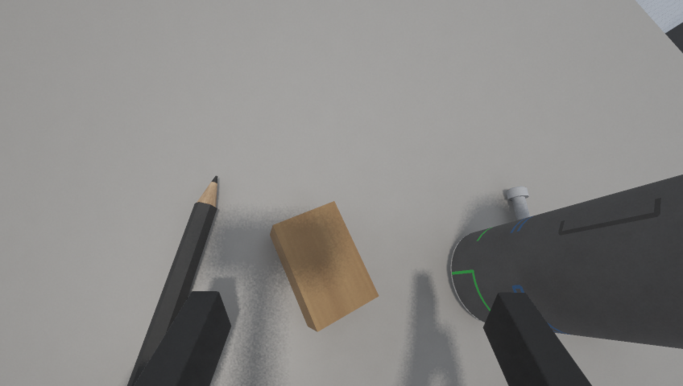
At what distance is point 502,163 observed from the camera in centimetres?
20.8

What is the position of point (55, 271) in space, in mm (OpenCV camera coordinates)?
(-115, 32, 115)

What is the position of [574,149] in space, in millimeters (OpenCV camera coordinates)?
(194, -36, 238)

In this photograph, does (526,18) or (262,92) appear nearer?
(262,92)

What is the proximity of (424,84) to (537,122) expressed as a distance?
106 millimetres

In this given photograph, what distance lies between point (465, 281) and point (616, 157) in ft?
0.716

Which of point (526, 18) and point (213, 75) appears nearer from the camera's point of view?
point (213, 75)

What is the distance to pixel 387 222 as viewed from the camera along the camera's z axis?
0.166 meters

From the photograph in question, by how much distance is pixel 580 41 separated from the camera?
0.300m

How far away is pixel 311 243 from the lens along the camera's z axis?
12.6cm

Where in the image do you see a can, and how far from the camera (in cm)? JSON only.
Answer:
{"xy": [587, 265], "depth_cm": 9.6}

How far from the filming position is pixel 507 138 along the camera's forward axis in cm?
21.8

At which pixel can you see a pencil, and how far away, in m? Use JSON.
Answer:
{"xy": [179, 276], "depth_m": 0.119}

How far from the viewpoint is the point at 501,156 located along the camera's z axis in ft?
0.690

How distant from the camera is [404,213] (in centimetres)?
17.1

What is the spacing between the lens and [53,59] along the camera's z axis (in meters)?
0.141

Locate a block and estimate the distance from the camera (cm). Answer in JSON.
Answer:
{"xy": [322, 265], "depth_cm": 12.4}

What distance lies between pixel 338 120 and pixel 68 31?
0.486 feet

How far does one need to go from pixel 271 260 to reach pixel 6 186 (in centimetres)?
11.3

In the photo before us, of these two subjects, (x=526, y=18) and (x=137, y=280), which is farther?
(x=526, y=18)

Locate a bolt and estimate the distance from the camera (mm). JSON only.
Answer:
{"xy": [519, 201], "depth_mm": 189}
